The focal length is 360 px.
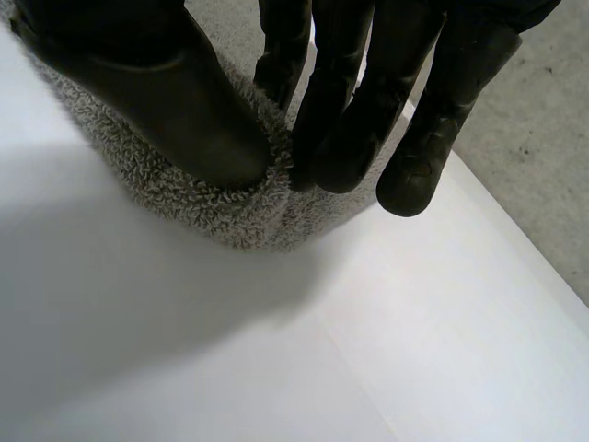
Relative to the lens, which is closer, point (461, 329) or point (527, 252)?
point (461, 329)

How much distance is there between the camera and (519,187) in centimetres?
56.1

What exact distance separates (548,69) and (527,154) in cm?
12.1

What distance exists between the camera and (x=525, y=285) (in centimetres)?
42.7

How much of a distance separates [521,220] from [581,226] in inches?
2.95

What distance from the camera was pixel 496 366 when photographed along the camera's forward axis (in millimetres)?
306

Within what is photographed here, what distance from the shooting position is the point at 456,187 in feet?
1.612

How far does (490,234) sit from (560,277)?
17.6 cm

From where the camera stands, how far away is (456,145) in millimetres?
600

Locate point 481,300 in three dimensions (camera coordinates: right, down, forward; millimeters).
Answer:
(184, 80, 347)

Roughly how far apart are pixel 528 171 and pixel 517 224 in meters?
0.083

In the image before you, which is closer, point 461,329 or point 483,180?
point 461,329

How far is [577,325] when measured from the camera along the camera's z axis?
0.452 meters

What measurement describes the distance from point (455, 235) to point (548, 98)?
30.3cm

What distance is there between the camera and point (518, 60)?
534 mm

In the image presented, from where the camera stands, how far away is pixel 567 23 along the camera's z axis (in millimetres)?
496

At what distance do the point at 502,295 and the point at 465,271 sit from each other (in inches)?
2.24

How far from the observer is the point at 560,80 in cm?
51.0

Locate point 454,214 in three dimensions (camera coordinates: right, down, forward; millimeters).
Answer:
(192, -5, 427)

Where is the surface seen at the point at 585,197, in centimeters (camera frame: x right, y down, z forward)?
(42.3, -2.9, 51.6)
